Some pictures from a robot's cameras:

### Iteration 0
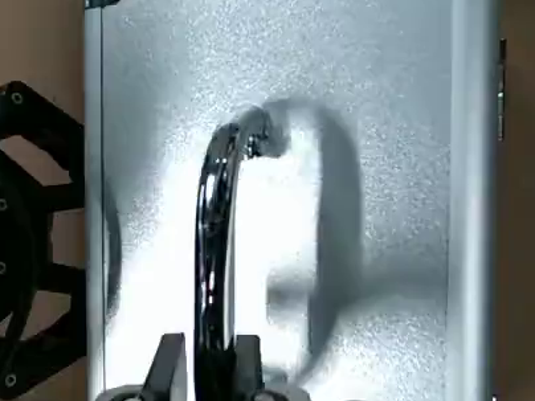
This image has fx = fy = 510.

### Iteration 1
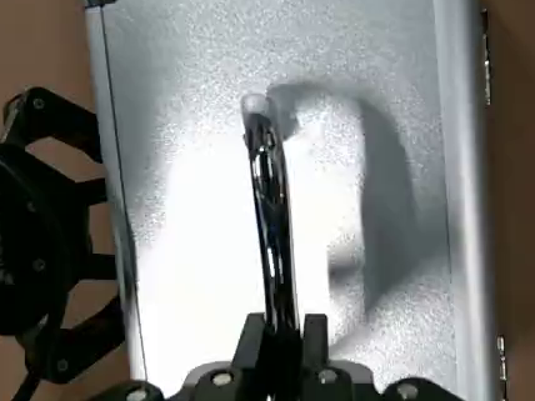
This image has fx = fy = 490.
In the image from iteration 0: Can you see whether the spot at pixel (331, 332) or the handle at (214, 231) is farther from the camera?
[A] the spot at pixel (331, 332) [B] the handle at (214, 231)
A
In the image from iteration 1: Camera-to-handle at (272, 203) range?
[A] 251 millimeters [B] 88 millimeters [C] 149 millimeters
C
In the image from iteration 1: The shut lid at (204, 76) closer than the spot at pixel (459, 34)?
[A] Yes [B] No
B
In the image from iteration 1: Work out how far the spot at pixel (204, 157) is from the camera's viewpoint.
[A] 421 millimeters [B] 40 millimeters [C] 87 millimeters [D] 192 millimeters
D
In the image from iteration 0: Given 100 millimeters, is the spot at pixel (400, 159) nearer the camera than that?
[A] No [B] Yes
A
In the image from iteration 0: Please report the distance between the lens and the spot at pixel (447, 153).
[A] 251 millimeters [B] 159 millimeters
B
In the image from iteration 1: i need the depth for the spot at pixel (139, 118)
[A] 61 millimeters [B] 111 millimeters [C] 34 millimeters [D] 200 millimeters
D
